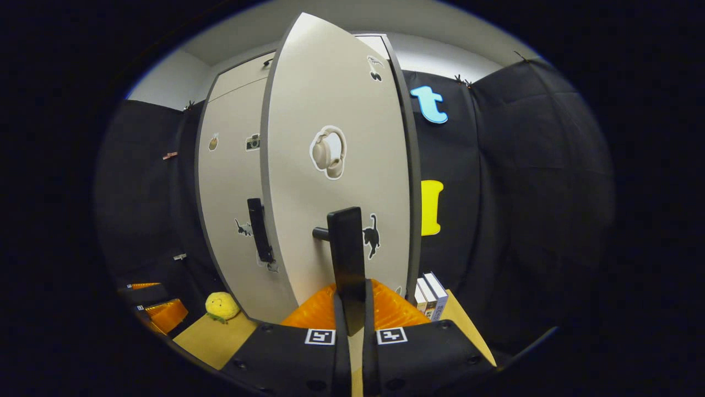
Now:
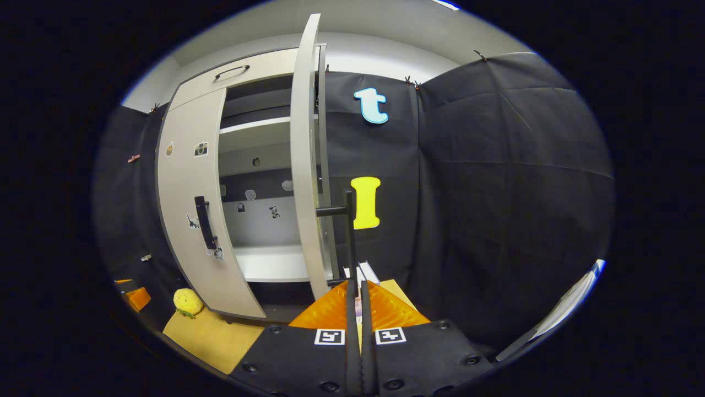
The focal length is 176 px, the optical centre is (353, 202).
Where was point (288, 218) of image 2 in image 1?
hidden
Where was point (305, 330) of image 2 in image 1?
on the gripper
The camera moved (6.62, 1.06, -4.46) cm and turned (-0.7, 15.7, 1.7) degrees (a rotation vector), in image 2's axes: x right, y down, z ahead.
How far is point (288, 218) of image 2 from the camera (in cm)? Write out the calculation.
In image 1: hidden, so can't triangulate
Estimated depth ≈ 67.1 cm
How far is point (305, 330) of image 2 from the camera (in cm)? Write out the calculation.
In image 1: it moves with the camera, so can't triangulate
Estimated depth ≈ 6.0 cm
